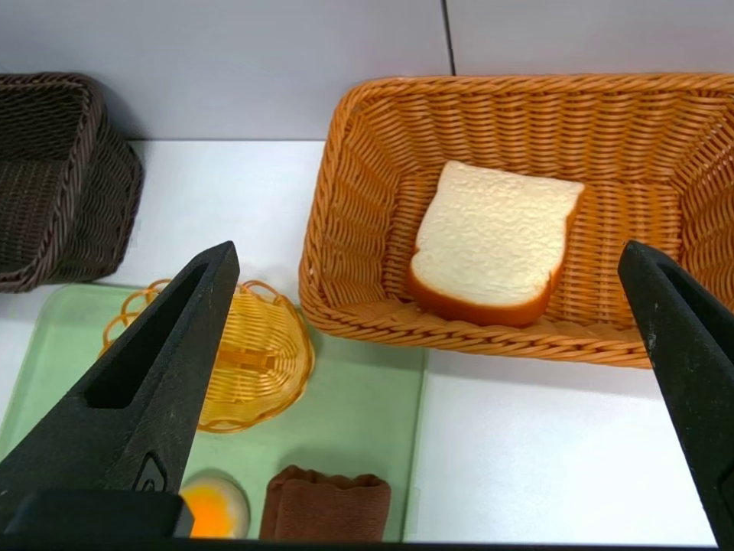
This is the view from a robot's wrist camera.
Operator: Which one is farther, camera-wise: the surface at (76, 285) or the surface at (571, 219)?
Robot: the surface at (76, 285)
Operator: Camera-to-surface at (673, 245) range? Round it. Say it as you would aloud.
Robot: thirty-six centimetres
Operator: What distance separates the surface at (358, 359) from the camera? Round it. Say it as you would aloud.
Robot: forty centimetres
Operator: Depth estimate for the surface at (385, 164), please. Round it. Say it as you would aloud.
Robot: forty-two centimetres
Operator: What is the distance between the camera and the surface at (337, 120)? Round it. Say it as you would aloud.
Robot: thirty-eight centimetres
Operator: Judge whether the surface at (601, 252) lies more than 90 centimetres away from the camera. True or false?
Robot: false
